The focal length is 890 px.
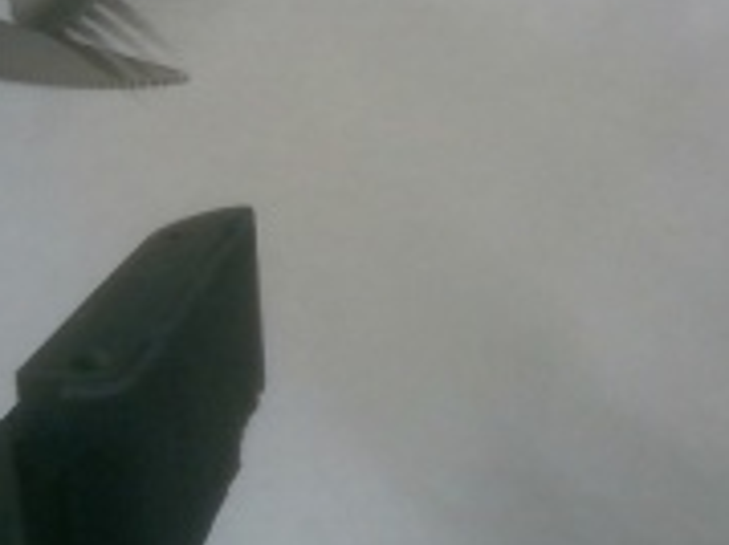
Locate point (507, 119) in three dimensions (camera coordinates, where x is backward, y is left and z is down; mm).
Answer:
(-207, -34, -37)

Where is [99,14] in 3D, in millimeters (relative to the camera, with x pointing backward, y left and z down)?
(-258, 75, -75)

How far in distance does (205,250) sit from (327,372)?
0.100 metres

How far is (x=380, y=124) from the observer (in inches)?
8.46

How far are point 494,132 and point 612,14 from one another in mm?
48

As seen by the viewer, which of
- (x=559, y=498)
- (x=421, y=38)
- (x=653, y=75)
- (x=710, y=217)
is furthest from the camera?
(x=421, y=38)

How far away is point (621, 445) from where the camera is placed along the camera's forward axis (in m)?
0.164

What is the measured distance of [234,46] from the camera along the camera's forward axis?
0.785 feet

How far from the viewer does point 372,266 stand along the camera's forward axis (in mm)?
195

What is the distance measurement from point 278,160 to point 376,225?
32 millimetres

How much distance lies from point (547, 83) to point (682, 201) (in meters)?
0.046

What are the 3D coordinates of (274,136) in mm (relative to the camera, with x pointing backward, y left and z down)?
(-220, 21, -34)

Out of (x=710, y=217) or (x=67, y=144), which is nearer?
(x=710, y=217)

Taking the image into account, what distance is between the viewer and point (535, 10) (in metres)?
0.223

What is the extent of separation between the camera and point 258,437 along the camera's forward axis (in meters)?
0.181

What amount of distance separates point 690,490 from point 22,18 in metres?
0.221

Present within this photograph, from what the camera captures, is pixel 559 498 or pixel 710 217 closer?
pixel 559 498

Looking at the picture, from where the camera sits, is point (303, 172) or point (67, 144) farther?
point (67, 144)

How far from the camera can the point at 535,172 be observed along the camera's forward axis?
19.8 centimetres

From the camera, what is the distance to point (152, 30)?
0.249 meters

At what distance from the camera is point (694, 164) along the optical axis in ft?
0.623

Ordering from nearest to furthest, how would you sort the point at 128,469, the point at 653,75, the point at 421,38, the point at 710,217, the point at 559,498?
the point at 128,469, the point at 559,498, the point at 710,217, the point at 653,75, the point at 421,38
